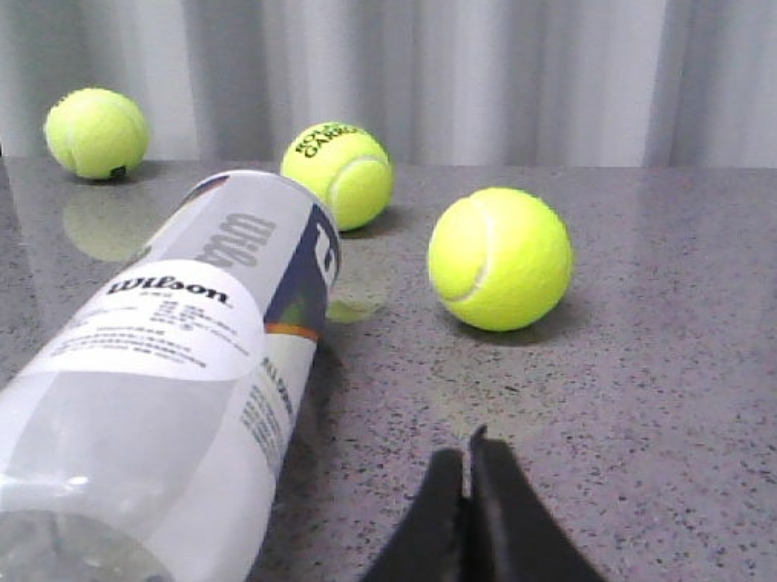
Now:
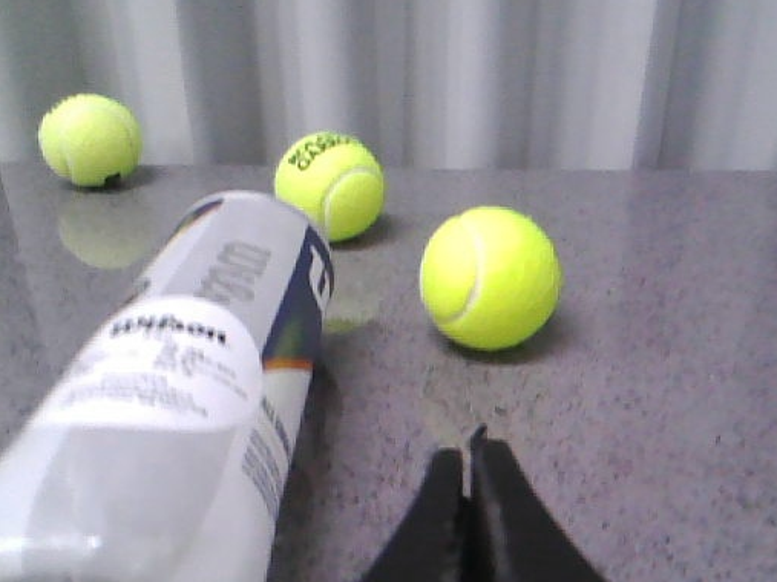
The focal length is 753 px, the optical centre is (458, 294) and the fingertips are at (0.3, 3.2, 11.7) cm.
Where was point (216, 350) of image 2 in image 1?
[217, 308]
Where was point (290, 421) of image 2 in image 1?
[293, 385]
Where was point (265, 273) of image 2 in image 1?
[270, 243]
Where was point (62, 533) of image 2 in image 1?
[46, 470]
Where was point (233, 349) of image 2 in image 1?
[235, 309]
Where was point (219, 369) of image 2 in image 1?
[220, 326]
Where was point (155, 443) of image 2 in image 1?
[150, 389]
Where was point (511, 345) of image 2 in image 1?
[521, 326]
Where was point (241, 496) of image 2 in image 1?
[240, 446]
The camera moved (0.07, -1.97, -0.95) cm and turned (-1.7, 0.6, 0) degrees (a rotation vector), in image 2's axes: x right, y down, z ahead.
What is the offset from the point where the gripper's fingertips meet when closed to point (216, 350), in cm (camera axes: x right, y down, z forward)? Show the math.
Same point in image 1: (217, 308)
Lens distortion: small
With the camera's turn undone = (217, 308) rotated by (1.7, -0.6, 0) degrees = (208, 286)
Parallax in y = 286 − 350 = -64 px
Pixels from centre = 286 − 294 = -8 px
Depth = (focal length × move down − pixels from centre × move ahead) / parallax = (753 × (-1.97) − (-8) × (-0.95)) / (-64) = (-1483.41 − 7.6) / (-64) = -1491.01 / (-64) = 23.3 cm
Right of the camera = (x − centre x) × depth / focal length = (216 − 458) × 23.3 / 753 = -7.5 cm
Down from the camera = (y − centre y) × depth / focal length = (350 − 294) × 23.3 / 753 = 1.7 cm
Offset = (right, down, depth) − fingertips = (-7.5, 1.7, 23.3) − (0.3, 3.2, 11.7) = (-7.8, -1.5, 11.6) cm
Would the fingertips close on that exact spot? no
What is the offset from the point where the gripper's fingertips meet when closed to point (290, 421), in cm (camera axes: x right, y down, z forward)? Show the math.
Same point in image 1: (293, 385)
Lens distortion: small
With the camera's turn undone = (293, 385) rotated by (1.7, -0.6, 0) degrees = (285, 363)
Parallax in y = 363 − 421 = -58 px
Pixels from centre = 363 − 294 = 69 px
Depth = (focal length × move down − pixels from centre × move ahead) / parallax = (753 × (-1.97) − 69 × (-0.95)) / (-58) = (-1483.41 − (-65.55)) / (-58) = -1417.86 / (-58) = 24.4 cm
Right of the camera = (x − centre x) × depth / focal length = (290 − 458) × 24.4 / 753 = -5.4 cm
Down from the camera = (y − centre y) × depth / focal length = (421 − 294) × 24.4 / 753 = 4.1 cm
Offset = (right, down, depth) − fingertips = (-5.4, 4.1, 24.4) − (0.3, 3.2, 11.7) = (-5.7, 0.9, 12.7) cm
Would the fingertips close on that exact spot? no
